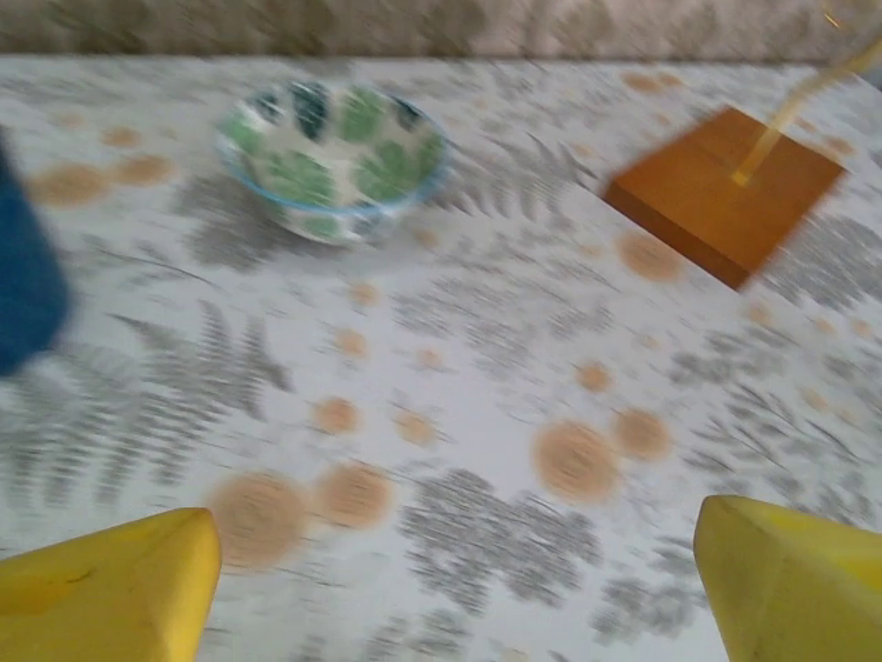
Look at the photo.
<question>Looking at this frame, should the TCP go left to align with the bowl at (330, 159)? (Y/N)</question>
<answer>Y</answer>
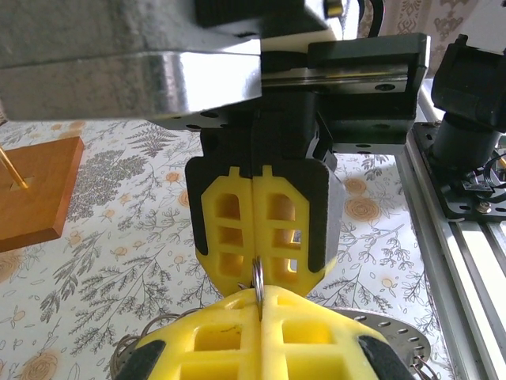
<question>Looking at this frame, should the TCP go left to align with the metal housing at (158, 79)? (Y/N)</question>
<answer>Y</answer>
